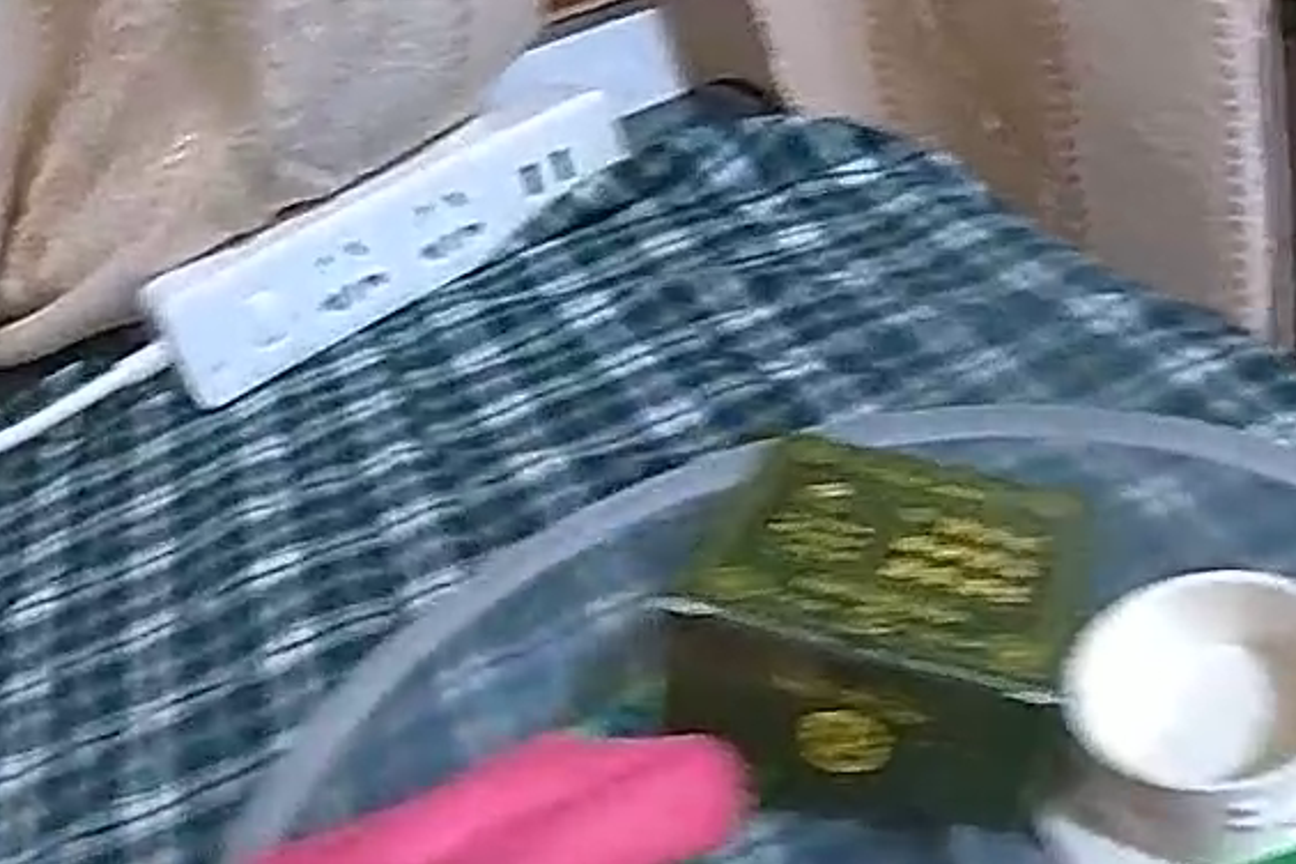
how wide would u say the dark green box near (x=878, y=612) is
Around 6.3 cm
